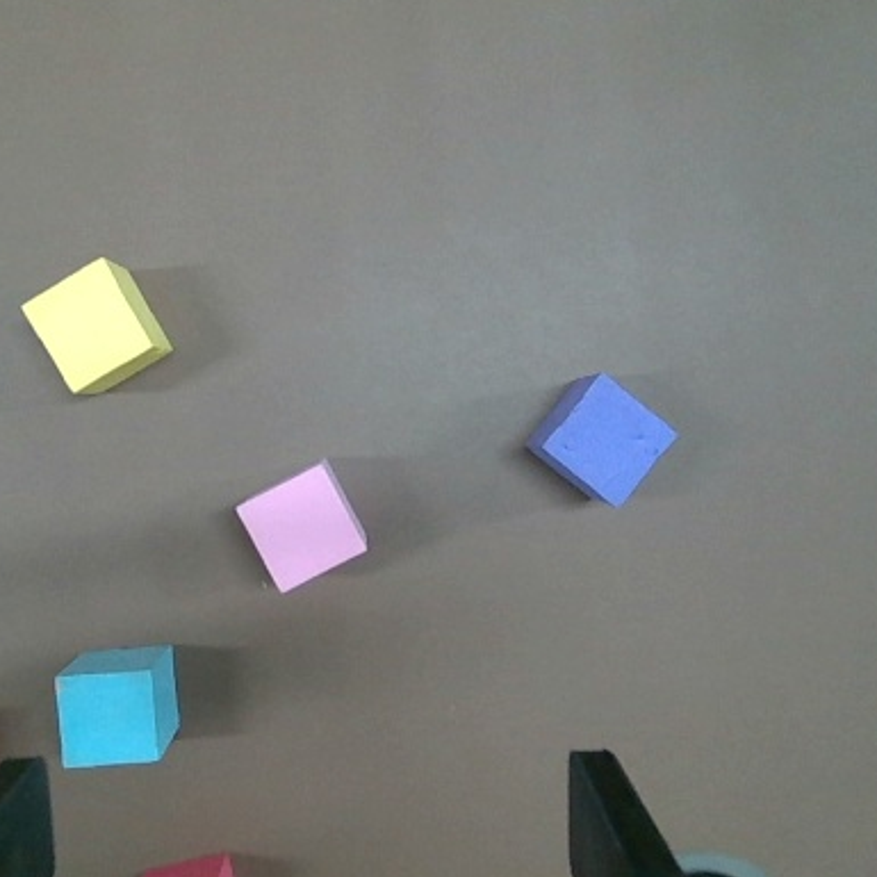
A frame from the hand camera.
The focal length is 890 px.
When pixel columns are numbered from the left, which object has the smaller column index, the yellow cube at pixel x=94, y=320 or the pink block at pixel x=301, y=520? Return JSON.
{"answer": "the yellow cube"}
Suppose two copies of the yellow cube at pixel x=94, y=320 slid sideways at the same speed in opposite directions. Which way, right or left, is the one that exits the photo first going? Return JSON.
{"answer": "left"}
